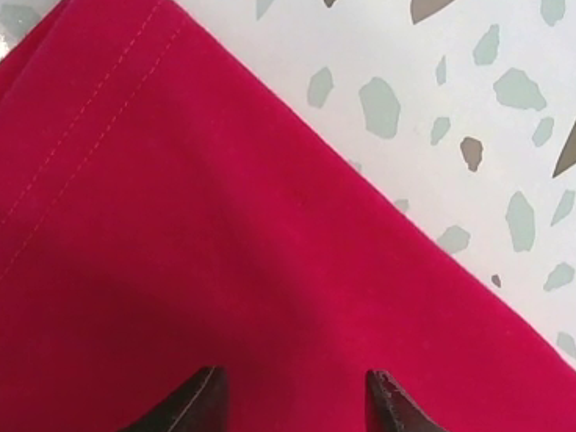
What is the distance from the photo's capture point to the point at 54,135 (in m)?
0.146

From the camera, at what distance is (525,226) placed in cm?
20.6

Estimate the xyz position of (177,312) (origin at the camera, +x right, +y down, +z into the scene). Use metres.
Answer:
(-0.028, 0.025, 0.159)

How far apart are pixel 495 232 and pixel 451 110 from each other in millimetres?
43

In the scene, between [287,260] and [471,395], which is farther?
[471,395]

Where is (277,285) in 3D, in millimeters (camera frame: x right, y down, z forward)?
(-3, 19, 167)

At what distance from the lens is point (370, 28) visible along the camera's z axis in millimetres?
181

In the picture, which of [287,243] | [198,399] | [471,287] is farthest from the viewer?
[471,287]

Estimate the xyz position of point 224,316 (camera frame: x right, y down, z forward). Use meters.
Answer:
(-0.017, 0.027, 0.163)

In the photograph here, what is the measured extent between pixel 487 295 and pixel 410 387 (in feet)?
0.130

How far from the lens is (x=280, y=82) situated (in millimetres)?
172

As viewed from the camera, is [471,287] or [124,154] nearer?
[124,154]

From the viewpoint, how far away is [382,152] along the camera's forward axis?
185 mm

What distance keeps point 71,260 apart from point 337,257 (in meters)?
0.071

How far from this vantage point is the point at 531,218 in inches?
8.15

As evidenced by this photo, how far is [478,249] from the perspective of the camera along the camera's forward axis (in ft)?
0.654

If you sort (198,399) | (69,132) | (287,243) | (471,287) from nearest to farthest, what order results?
1. (198,399)
2. (69,132)
3. (287,243)
4. (471,287)

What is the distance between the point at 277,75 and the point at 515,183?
90mm

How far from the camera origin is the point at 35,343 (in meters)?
0.145

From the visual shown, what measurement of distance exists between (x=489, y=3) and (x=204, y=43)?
3.77 inches

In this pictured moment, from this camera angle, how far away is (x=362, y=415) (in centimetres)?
18.1

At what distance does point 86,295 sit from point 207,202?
3.7 cm

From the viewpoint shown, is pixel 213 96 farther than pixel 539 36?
No
